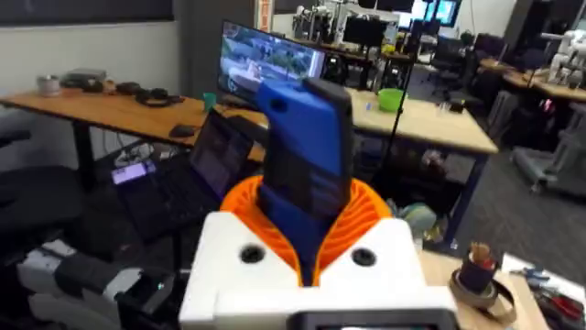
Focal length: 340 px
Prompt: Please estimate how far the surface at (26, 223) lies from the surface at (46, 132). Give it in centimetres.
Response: 113.3cm

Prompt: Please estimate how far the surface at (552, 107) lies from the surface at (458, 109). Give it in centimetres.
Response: 222.8cm

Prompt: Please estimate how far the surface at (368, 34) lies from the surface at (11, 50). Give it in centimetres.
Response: 442.7cm

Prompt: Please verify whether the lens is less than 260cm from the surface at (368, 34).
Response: no

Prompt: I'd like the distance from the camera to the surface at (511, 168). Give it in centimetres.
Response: 375.9cm

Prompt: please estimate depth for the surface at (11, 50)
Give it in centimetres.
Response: 194.6cm

